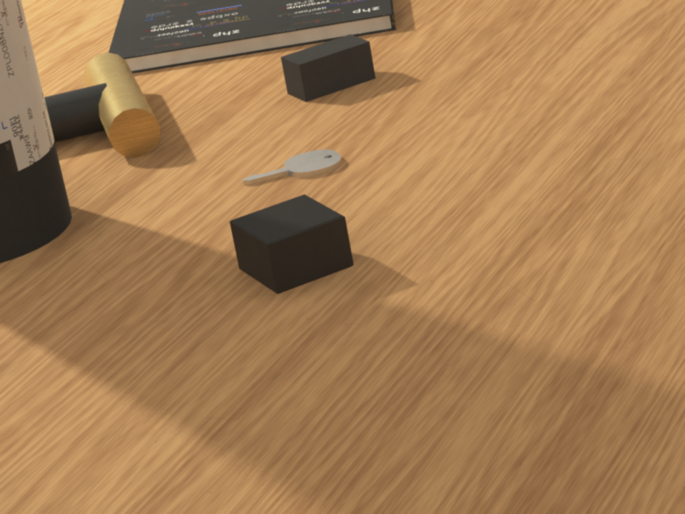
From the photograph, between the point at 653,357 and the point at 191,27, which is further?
the point at 191,27

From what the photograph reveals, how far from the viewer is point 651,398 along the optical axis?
739 mm

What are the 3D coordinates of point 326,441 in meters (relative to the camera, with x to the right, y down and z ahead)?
(-0.006, 0.067, 0.750)

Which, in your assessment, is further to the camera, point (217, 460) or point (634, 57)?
point (634, 57)

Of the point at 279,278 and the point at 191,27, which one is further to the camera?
the point at 191,27

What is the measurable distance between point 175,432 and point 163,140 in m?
0.335

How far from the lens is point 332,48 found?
1.111m

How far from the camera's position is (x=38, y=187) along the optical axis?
3.176ft

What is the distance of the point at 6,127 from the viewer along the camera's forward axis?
948mm

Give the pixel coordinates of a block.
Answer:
(292, 243)

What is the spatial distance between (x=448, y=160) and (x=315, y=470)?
0.955ft

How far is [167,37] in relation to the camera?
1.223 meters

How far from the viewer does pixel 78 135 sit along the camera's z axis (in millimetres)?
1107

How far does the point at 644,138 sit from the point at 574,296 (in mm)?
169

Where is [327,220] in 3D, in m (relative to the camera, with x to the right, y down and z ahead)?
(-0.006, -0.015, 0.879)

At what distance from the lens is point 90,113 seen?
1.098 metres

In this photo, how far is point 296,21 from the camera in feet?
3.967

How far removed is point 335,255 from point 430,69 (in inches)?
10.22
